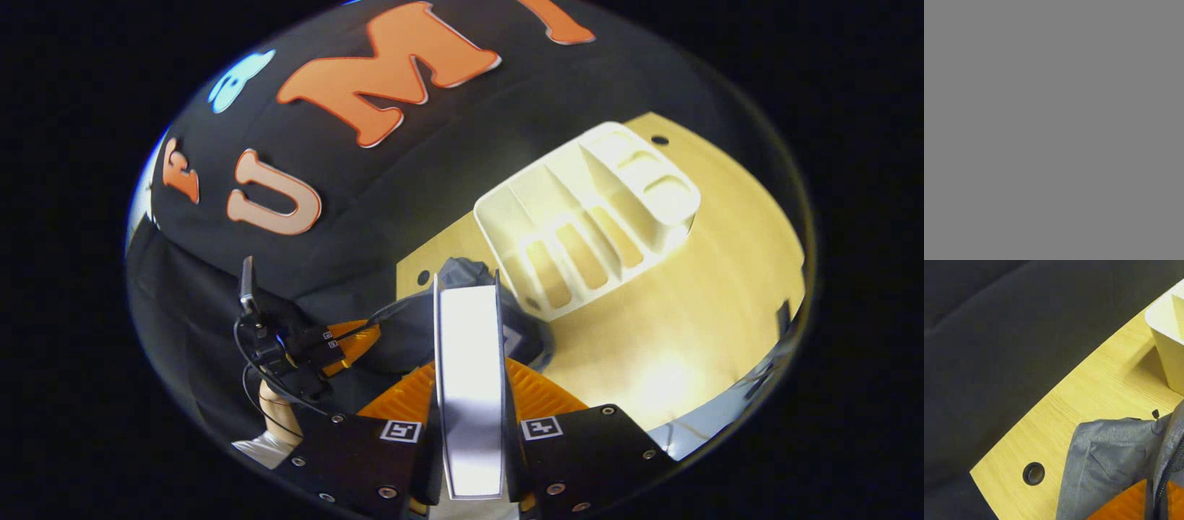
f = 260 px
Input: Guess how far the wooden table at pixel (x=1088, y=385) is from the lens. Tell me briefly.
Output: 22.9 inches from the camera.
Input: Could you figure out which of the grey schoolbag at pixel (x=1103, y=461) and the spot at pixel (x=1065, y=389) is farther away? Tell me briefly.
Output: The spot at pixel (x=1065, y=389).
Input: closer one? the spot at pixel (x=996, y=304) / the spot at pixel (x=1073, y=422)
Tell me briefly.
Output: The spot at pixel (x=996, y=304) is nearer the lens.
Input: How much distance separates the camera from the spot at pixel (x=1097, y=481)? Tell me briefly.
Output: It's 15.4 inches away.
